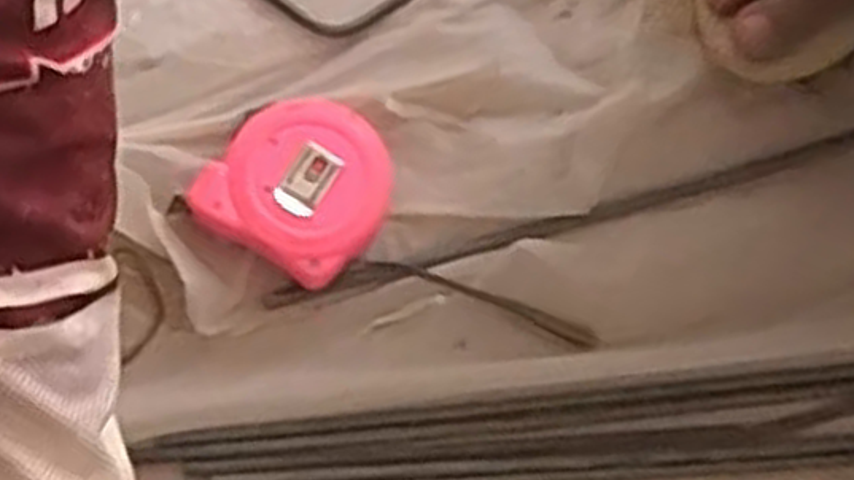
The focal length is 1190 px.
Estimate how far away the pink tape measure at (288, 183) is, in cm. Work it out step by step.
Endpoints: (230, 140), (380, 231)
Real span ≈ 8.8 cm
Span in pixels = √((380 − 230)² + (231 − 140)²) = 175 px
Depth = focal length × real span / span in pixels = 1190 × 8.8 / 175 = 59.8 cm
